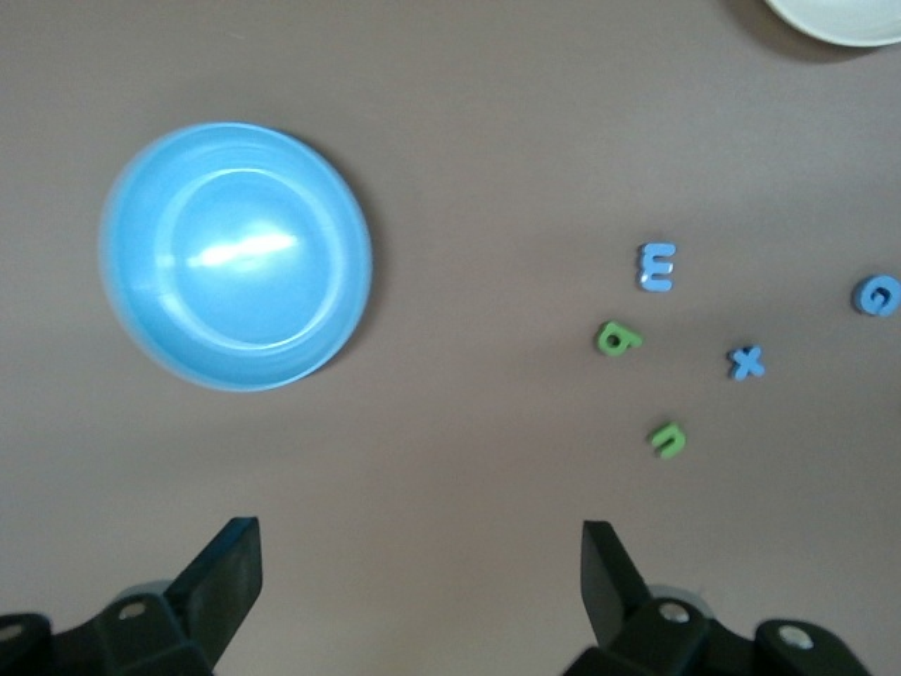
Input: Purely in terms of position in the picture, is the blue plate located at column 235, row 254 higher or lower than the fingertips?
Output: The blue plate located at column 235, row 254 is higher in the picture.
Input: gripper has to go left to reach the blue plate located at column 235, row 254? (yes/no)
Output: yes
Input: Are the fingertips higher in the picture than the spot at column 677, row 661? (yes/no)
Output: Yes.
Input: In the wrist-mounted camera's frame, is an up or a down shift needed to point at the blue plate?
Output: Up, in its own frame.
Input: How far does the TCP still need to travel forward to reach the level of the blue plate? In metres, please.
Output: About 0.271 m, forward only.
